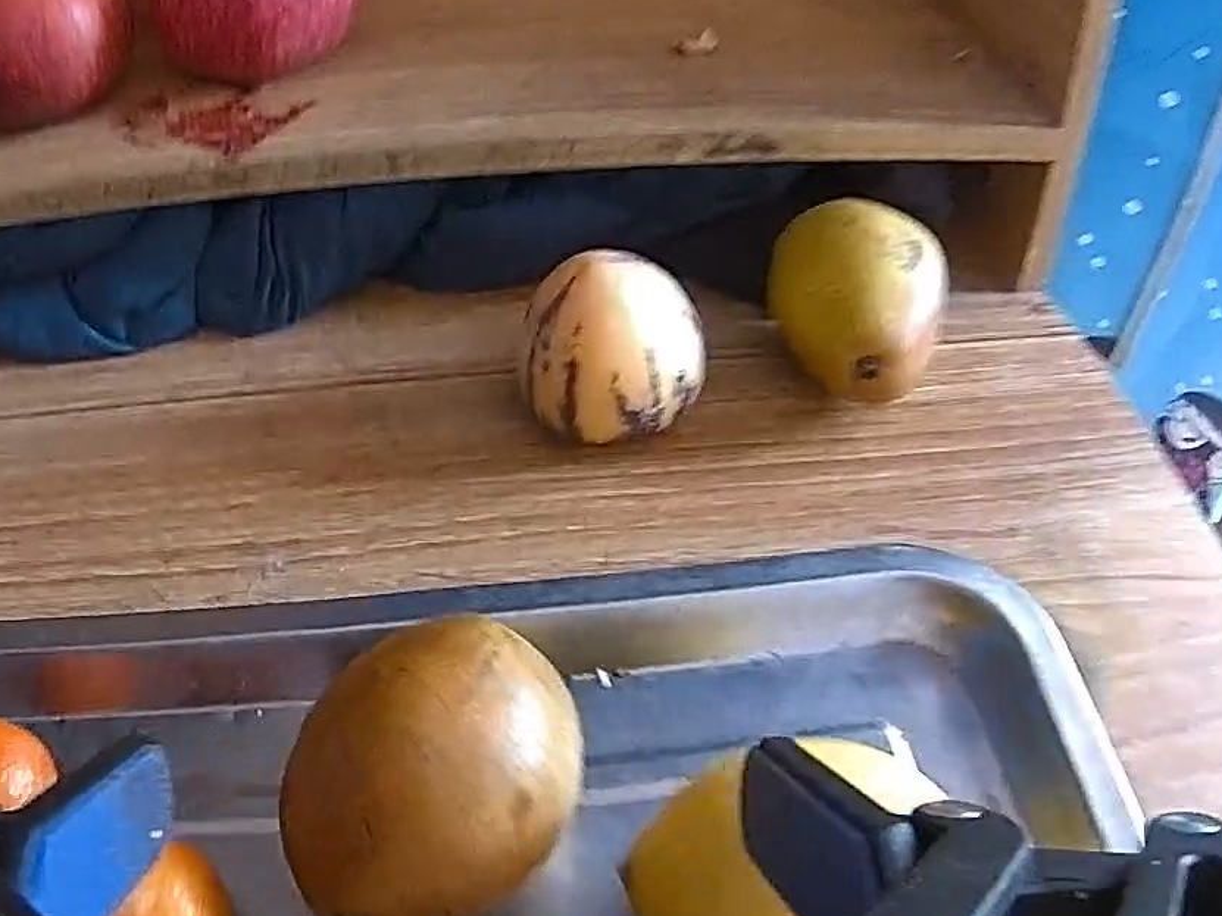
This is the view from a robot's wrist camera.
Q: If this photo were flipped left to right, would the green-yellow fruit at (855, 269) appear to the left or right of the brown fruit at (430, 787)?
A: Left.
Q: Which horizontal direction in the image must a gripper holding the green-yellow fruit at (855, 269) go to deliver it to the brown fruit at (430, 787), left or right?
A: Left.
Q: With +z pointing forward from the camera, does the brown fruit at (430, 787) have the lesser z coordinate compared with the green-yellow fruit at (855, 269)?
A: Yes.
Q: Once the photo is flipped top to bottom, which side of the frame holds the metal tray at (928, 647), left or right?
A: Right.
